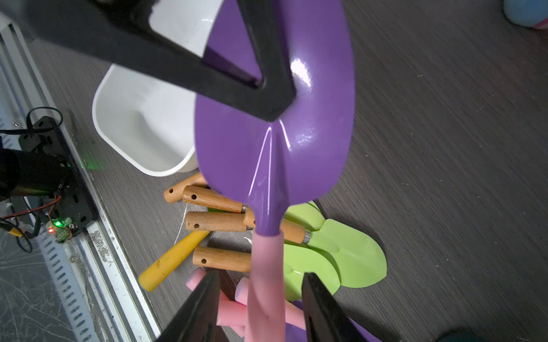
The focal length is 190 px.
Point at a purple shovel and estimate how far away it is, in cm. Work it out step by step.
Position in the image: (273, 165)
Edges: (201, 171), (341, 171)
Size in the image = 341 - 201 = 140 px
True size ≈ 7.1 cm
Distance = focal length * true size / size in the image = 190 * 7.1 / 140 = 9.6 cm
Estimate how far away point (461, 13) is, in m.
0.255
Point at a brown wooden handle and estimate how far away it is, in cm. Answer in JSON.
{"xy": [221, 259], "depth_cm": 24.6}
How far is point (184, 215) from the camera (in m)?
0.288
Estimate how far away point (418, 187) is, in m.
0.245
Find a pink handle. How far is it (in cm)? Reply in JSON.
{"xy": [231, 314], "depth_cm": 22.3}
